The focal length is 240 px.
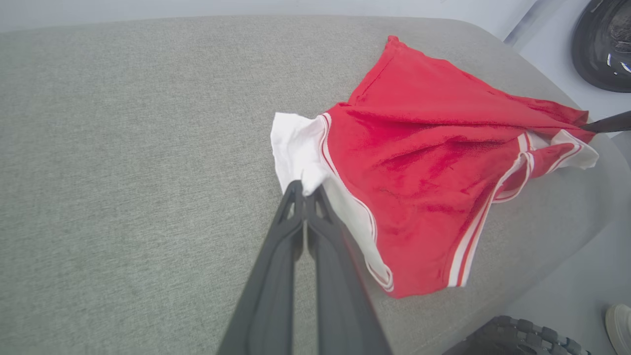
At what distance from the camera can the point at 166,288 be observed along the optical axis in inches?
6.54

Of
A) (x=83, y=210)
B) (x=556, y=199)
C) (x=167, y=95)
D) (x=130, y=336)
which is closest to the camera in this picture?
(x=130, y=336)

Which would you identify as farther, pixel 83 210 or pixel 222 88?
pixel 222 88

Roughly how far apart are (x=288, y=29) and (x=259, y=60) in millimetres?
107

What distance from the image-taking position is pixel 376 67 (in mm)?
339

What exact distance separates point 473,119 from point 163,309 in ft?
1.20

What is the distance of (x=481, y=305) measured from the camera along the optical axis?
221 millimetres

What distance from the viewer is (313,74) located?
0.31 m

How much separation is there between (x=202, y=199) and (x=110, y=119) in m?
0.13

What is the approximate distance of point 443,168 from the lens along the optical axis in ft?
0.88

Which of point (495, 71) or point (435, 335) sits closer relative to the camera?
point (435, 335)

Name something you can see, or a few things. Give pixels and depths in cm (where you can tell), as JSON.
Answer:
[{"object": "dark basket", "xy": [517, 337], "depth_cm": 36.5}, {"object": "white sleeve", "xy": [295, 147]}]

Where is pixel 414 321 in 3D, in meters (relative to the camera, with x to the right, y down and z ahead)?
(0.084, 0.128, 0.199)

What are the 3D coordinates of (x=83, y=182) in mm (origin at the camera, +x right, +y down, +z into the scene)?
(-187, 10, 187)

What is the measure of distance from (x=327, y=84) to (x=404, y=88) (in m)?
0.11

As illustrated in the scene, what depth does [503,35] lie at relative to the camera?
978 mm

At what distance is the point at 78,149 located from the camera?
20.0 centimetres

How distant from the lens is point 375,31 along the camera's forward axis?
0.42 meters
